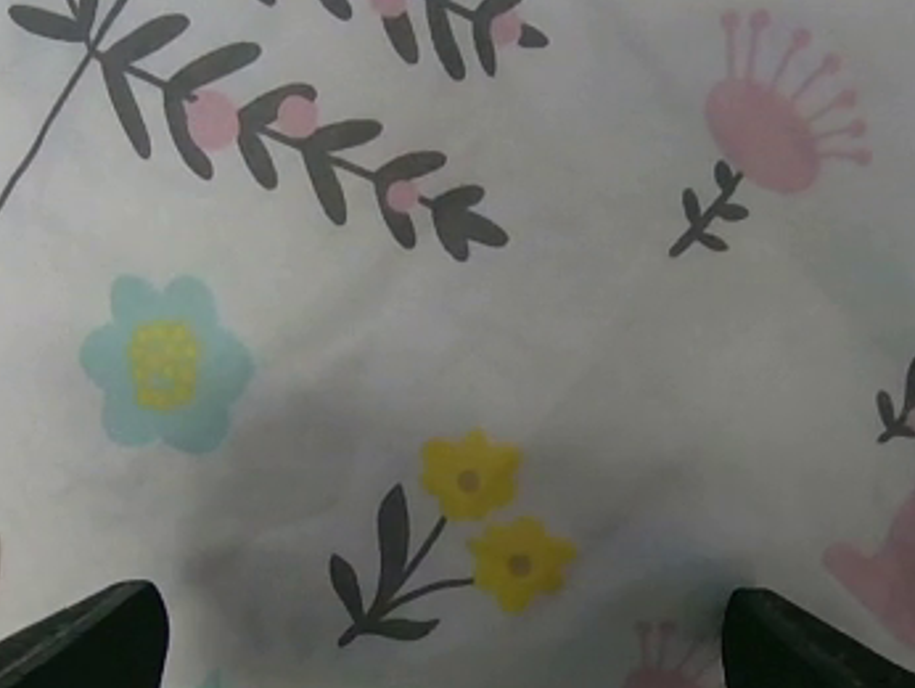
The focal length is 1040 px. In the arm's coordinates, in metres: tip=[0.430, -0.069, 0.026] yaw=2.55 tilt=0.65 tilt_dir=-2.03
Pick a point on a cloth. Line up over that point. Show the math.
Cloth: at (493, 236)
Spot straight below the gripper: (445, 602)
Offset right in the image ≈ 0.007 m
Offset up in the image ≈ 0.052 m
Image right, in the arm's axes = (cos(yaw), sin(yaw)) = (cos(2.55), sin(2.55)) = (-0.830, 0.558)
Image up, in the arm's axes = (-sin(yaw), cos(yaw)) = (-0.558, -0.830)
Move = offset right × image right + offset up × image up = 0.007 × (-0.830, 0.558) + 0.052 × (-0.558, -0.830) = (-0.035, -0.039) m
Goal = tip + move = (0.430, -0.069) + (-0.035, -0.039) = (0.395, -0.108) m
Length of the move = √((-0.035)² + (-0.039)²) = 0.052 m
Lined up before moving (within 0.02 m)? 0.052 ≥ 0.02, so no
